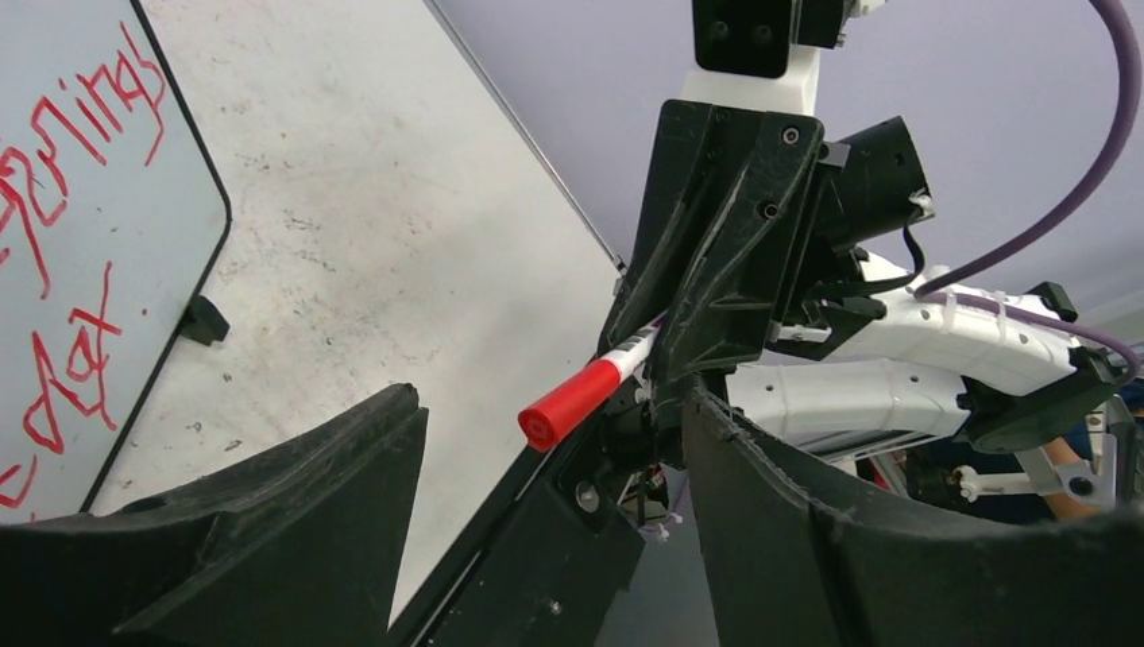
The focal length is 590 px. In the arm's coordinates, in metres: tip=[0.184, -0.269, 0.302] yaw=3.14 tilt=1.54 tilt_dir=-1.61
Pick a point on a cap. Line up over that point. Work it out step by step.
Cap: at (578, 402)
Spot straight below the gripper: (548, 396)
Offset right in the image ≈ 0.008 m
Offset up in the image ≈ 0.001 m
Image right, in the arm's axes = (cos(yaw), sin(yaw)) = (cos(3.14), sin(3.14)) = (-1.000, 0.002)
Image up, in the arm's axes = (-sin(yaw), cos(yaw)) = (-0.002, -1.000)
Move = offset right × image right + offset up × image up = 0.008 × (-1.000, 0.002) + 0.001 × (-0.002, -1.000) = (-0.008, -0.001) m
New position = tip + move = (0.184, -0.269) + (-0.008, -0.001) = (0.176, -0.270) m
Distance to move = √((-0.008)² + (-0.001)²) = 0.008 m
Lined up already (within 0.02 m)? 0.008 < 0.02, so yes
